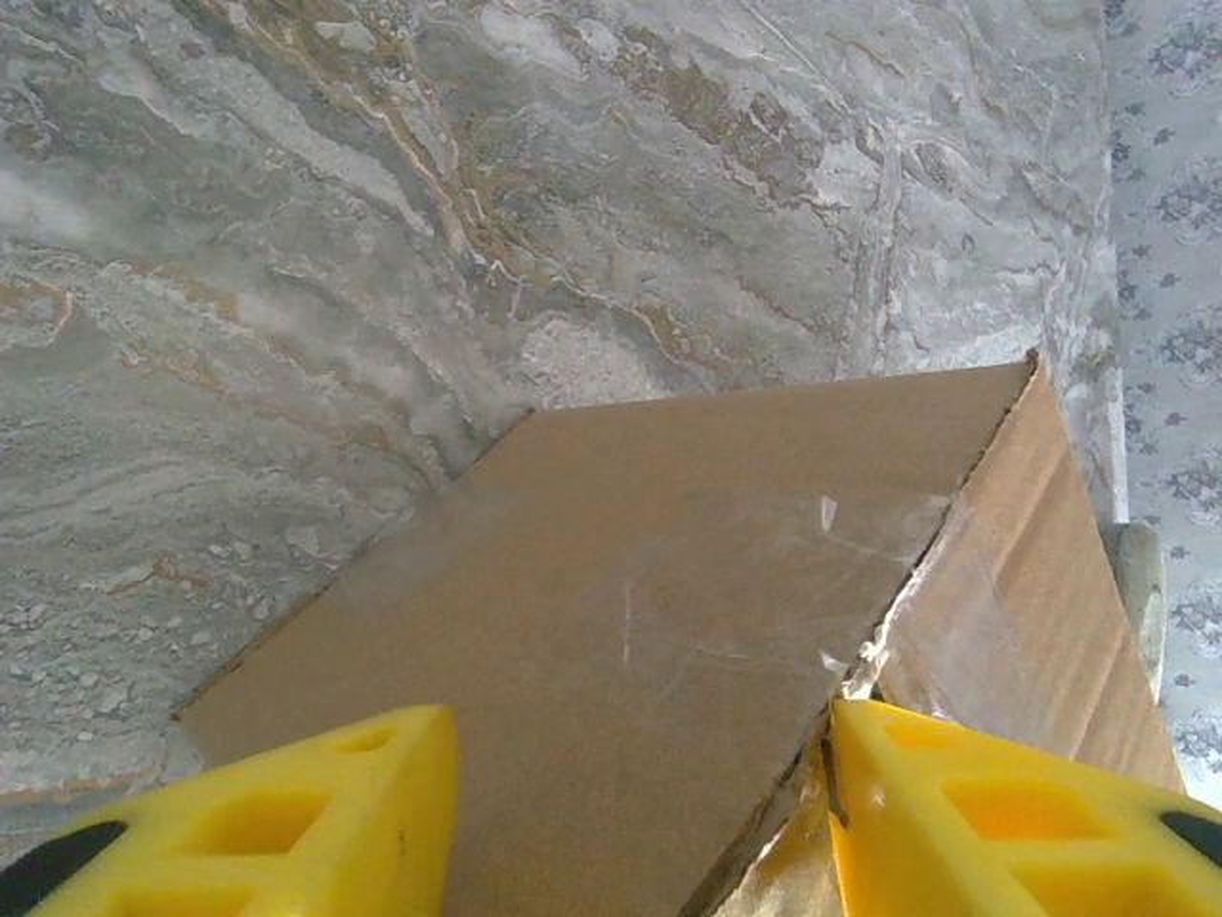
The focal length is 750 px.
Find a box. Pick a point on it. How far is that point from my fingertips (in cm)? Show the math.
Where the fingertips would meet: pixel (630, 741), depth ≈ 9.3 cm
Box: pixel (638, 600), depth ≈ 12.3 cm
Ahead = object depth - fingertip depth = 12.3 - 9.3 = 3.0 cm
Right of the fingertips ≈ 0.2 cm
Down from the fingertips ≈ -1.2 cm
Distance = √(ahead² + right² + down²) = √(3.0² + 0.2² + (-1.2)²) = 3.2 cm
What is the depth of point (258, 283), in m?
0.20
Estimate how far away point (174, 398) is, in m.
0.19
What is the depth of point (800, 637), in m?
0.10
